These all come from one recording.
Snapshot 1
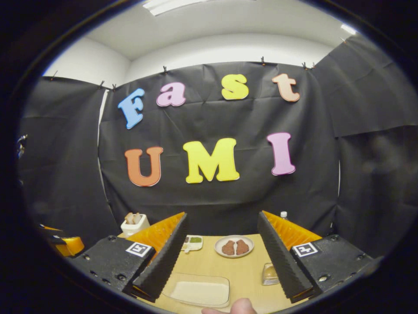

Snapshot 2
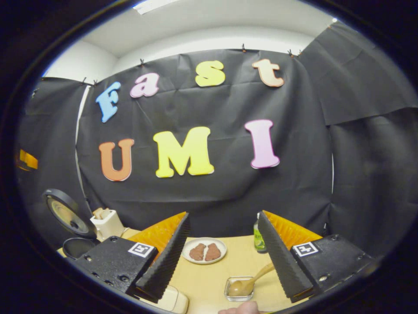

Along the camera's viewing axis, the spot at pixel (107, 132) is 79.8 centimeters out.
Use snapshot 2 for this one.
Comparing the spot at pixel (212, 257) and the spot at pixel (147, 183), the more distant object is the spot at pixel (147, 183).
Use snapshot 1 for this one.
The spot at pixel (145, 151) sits 92.5 centimeters from the camera.
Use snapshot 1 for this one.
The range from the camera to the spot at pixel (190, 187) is 87.8 centimeters.
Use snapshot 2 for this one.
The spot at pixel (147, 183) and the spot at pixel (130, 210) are 26.9 centimeters apart.
